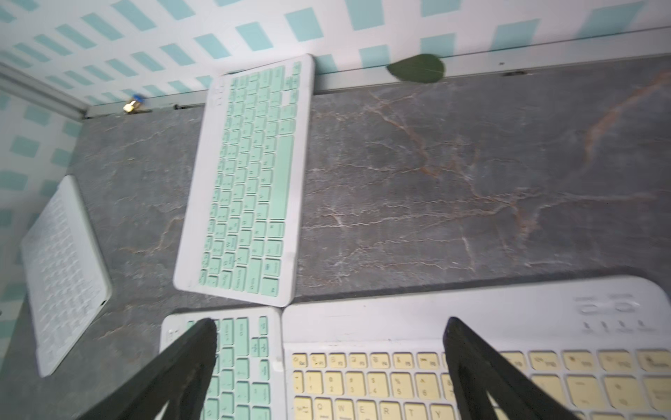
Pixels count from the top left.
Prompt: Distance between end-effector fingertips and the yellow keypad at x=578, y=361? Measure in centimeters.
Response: approximately 15.9 centimeters

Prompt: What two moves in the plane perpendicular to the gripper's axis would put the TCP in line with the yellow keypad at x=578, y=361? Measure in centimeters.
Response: 14.8 centimeters right; 5.3 centimeters down

